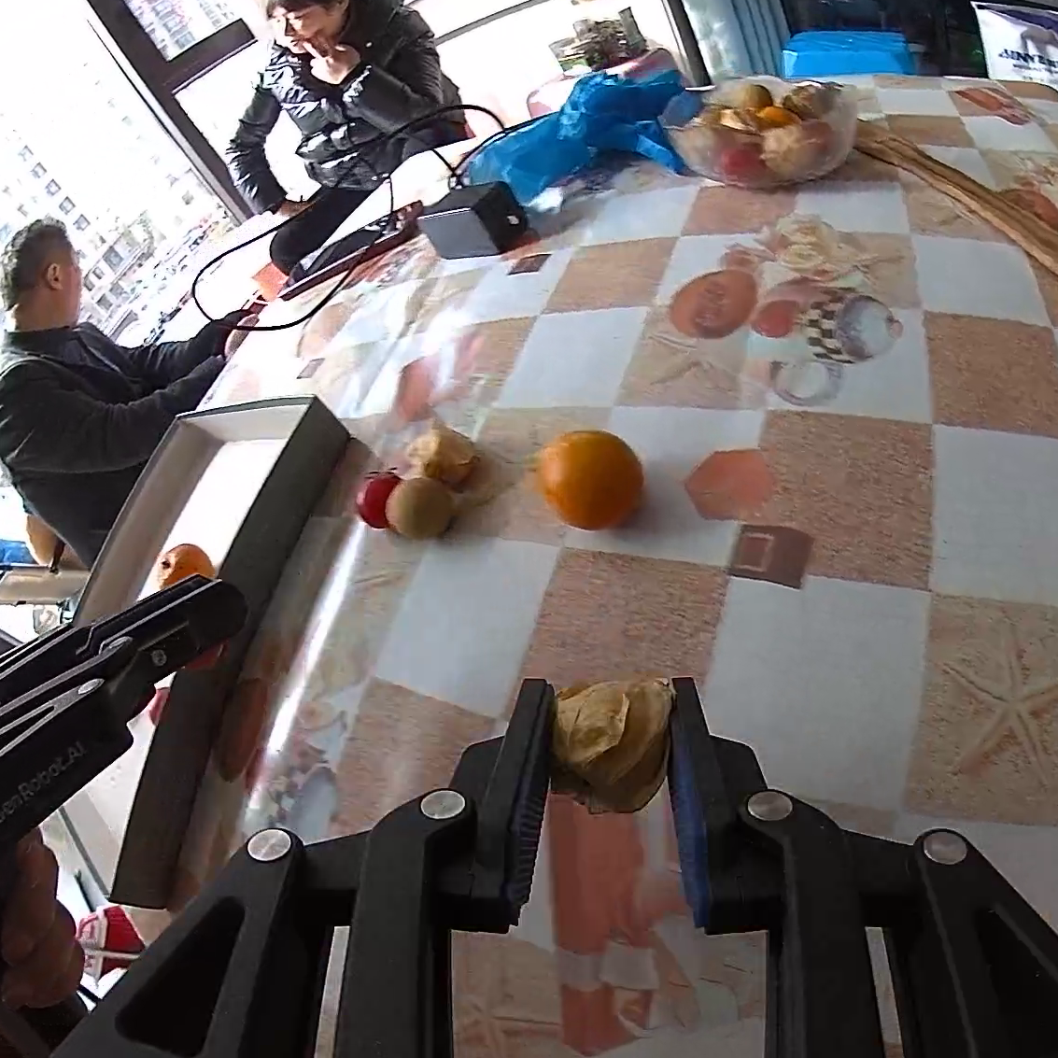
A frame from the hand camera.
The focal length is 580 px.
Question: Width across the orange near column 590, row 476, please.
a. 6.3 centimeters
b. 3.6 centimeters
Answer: b

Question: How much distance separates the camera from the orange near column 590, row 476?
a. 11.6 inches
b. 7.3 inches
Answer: b

